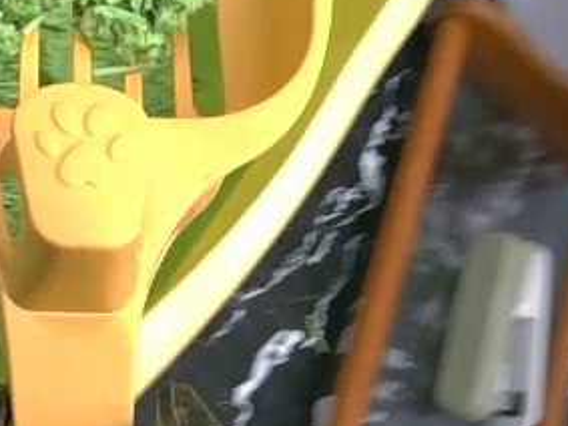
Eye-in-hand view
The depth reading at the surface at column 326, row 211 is 47.0cm.
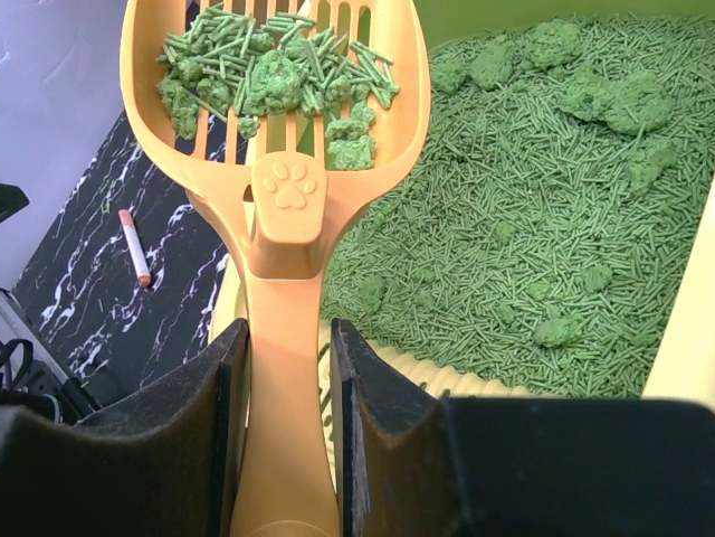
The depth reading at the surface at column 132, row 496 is 4.9cm.
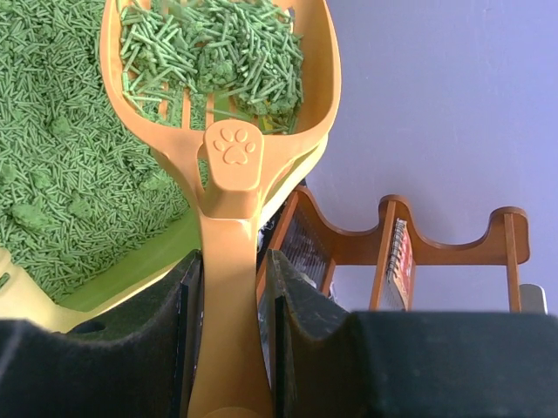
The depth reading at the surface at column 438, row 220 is 61.3cm.
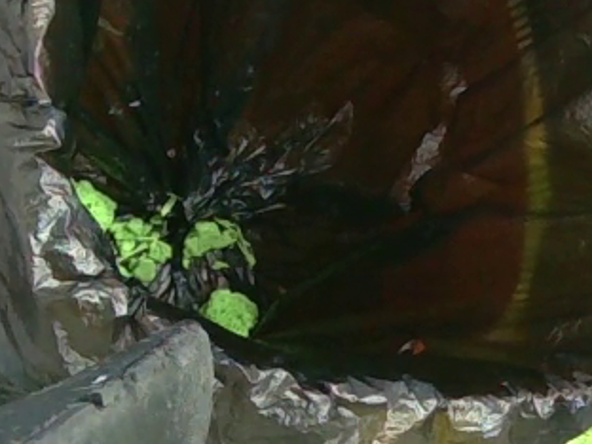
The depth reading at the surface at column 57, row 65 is 21.1cm.
